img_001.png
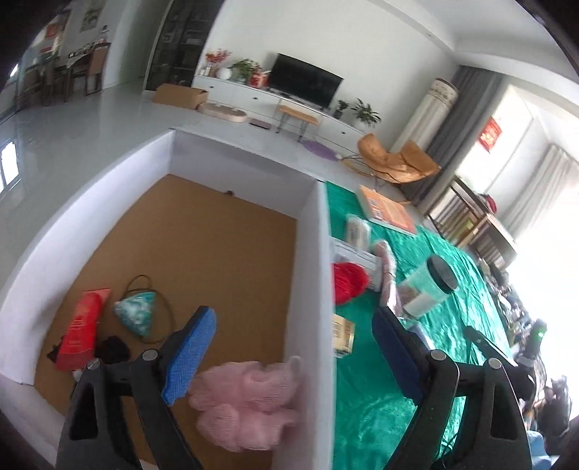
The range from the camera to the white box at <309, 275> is 0.27 m.
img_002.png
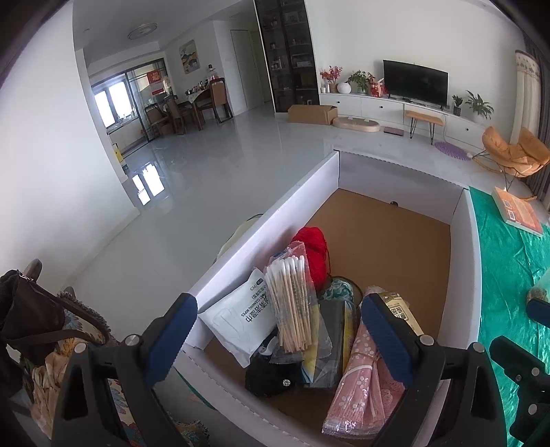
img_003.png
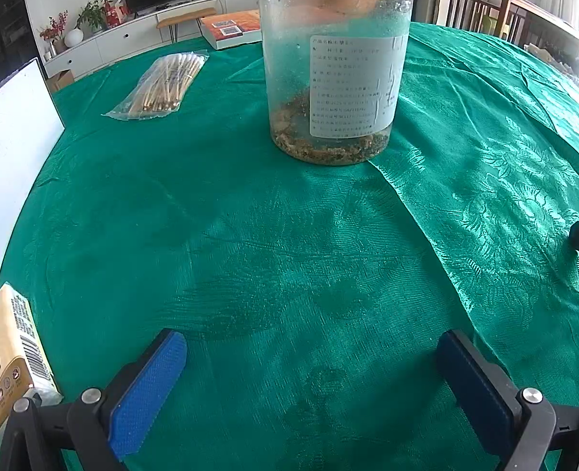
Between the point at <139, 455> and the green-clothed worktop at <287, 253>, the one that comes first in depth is the point at <139, 455>.
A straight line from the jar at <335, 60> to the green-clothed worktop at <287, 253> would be 0.10 m long.
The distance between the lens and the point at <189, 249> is 0.14 m.
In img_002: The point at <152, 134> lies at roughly 3.79 m from the camera.
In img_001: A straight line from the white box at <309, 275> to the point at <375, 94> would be 3.04 m long.
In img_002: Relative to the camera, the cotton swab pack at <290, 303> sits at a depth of 0.26 m.
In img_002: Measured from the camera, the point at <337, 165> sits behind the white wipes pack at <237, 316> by 0.19 m.
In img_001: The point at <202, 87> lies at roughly 2.12 m from the camera.
